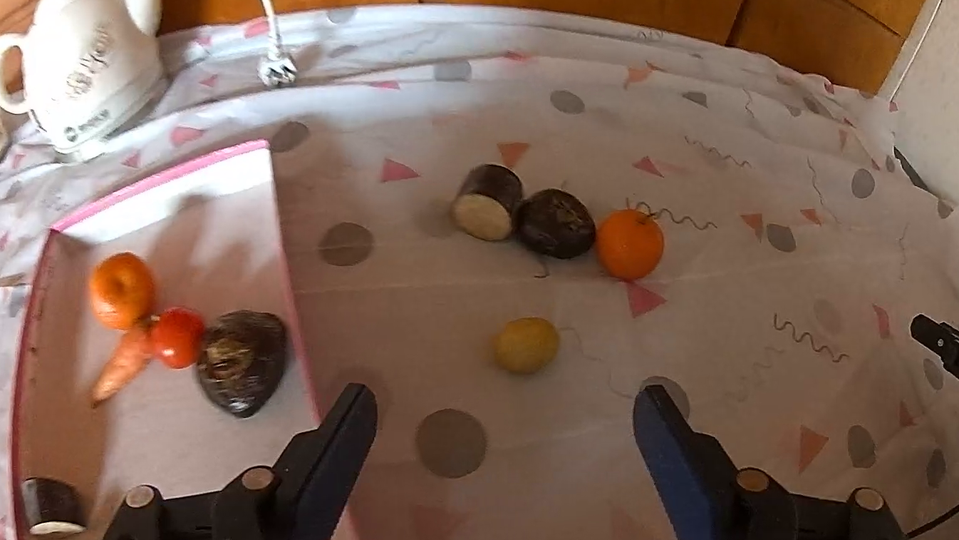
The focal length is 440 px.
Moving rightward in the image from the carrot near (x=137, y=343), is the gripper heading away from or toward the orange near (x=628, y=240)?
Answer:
toward
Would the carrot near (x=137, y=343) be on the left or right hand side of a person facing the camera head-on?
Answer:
right
